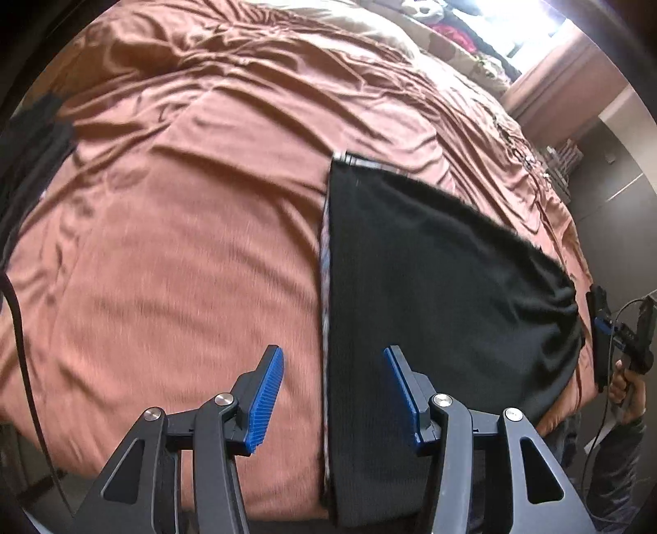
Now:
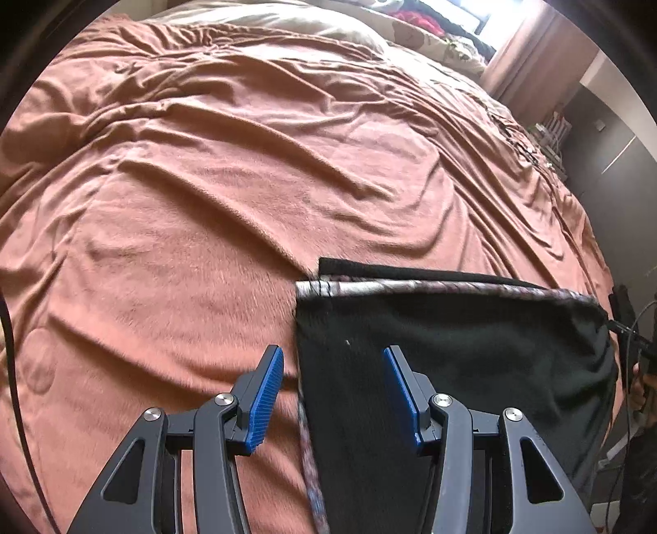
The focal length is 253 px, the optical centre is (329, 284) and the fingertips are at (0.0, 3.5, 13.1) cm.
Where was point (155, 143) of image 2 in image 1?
[241, 81]
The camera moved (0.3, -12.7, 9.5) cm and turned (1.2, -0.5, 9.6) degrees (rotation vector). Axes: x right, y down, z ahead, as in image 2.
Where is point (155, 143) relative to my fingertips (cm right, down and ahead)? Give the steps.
Same point in image 1: (241, 81)
Lens distortion: too large to triangulate
Estimated depth ≈ 18.7 cm
Right of the camera ≈ -18.3 cm
Down from the camera ≈ -14.8 cm
From the fingertips = (right, down, depth) - fingertips = (-18.3, -14.8, 18.7) - (0.0, 3.5, 13.1) = (-18.3, -18.3, 5.6) cm
Between the fingers? no
